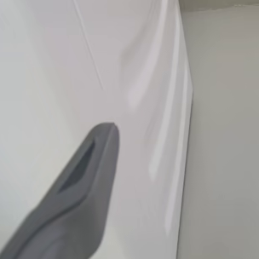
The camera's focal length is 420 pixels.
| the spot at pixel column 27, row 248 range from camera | 6.8 cm |
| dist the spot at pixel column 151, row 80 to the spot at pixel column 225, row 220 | 23.2 cm |
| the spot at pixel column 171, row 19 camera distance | 54.5 cm |
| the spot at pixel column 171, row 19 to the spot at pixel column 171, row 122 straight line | 13.9 cm |
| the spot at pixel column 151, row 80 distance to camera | 42.2 cm |
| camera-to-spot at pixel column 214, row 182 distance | 59.5 cm |
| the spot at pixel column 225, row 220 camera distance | 54.7 cm |
